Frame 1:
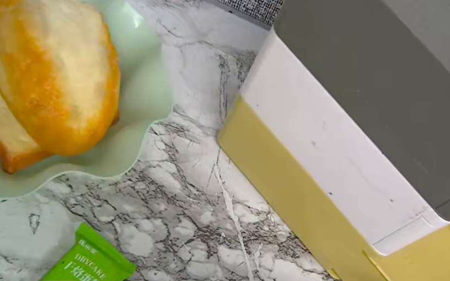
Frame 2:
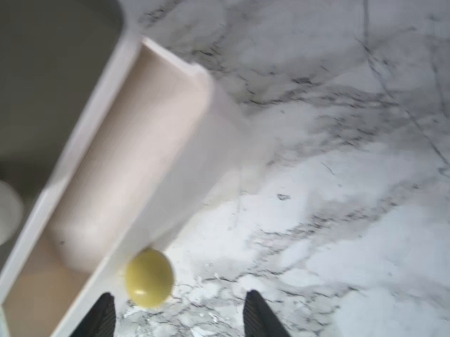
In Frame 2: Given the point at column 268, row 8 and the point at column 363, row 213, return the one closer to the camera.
point at column 363, row 213
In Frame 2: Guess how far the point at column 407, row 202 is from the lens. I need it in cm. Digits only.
18.7
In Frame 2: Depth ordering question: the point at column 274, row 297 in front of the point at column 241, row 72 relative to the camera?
Yes
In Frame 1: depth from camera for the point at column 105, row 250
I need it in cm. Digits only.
29.1
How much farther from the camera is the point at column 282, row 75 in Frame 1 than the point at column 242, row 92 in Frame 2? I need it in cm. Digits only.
5.6
